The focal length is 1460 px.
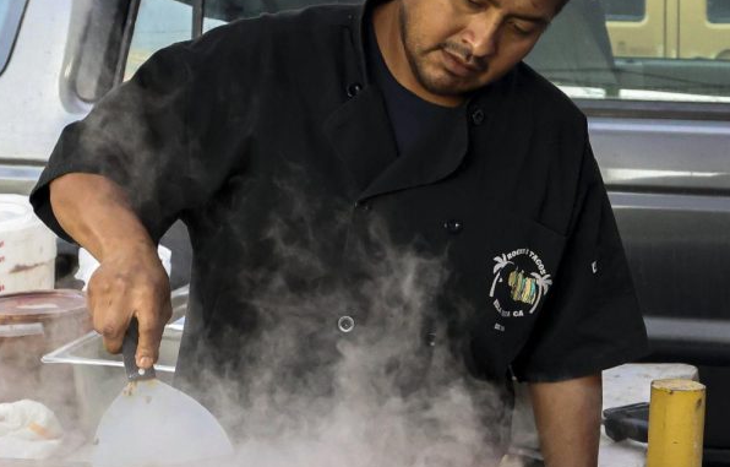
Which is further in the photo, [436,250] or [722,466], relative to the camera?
[722,466]

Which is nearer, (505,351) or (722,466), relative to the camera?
(505,351)

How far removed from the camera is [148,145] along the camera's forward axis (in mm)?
2699

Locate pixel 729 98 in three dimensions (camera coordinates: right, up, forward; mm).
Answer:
(1079, 399, 4368)

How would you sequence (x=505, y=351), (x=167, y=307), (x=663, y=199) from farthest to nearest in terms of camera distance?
(x=663, y=199) > (x=505, y=351) > (x=167, y=307)

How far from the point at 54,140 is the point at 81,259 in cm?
74

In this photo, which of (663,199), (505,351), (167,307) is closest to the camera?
(167,307)

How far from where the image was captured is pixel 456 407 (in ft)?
9.04

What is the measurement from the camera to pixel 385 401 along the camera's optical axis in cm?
275

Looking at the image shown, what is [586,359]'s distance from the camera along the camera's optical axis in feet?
9.00

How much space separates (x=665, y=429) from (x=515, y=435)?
1.75ft

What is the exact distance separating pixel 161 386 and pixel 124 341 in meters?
0.09

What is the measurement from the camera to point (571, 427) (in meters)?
2.78

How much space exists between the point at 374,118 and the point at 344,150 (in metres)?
0.08

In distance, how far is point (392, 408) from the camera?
9.01 ft

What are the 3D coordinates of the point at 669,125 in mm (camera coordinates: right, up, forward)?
(894, 316, 4327)

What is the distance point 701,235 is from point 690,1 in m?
0.71

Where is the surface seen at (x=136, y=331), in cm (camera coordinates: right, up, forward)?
(-36, -16, 232)

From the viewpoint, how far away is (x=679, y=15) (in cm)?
440

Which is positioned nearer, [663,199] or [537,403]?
[537,403]

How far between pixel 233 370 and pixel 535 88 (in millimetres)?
788

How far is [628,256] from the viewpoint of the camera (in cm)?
437

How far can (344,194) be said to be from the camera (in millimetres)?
2710
